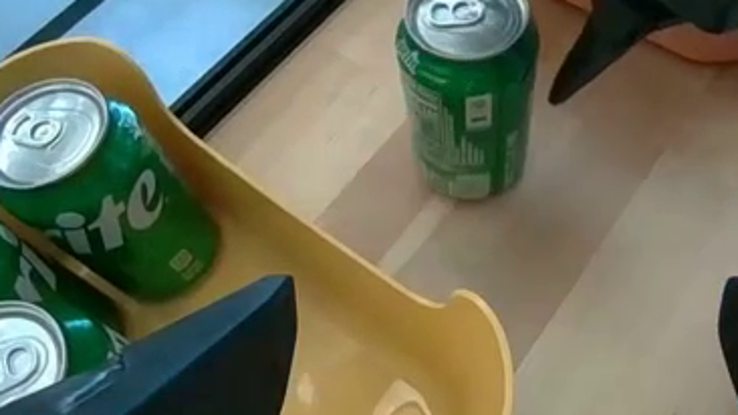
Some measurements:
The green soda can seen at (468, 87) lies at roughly 28.0 cm from the camera.
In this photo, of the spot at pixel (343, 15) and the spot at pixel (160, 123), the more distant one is the spot at pixel (343, 15).
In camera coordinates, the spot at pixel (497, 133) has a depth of 30.8 cm.
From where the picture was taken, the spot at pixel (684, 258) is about 34.0 cm away.
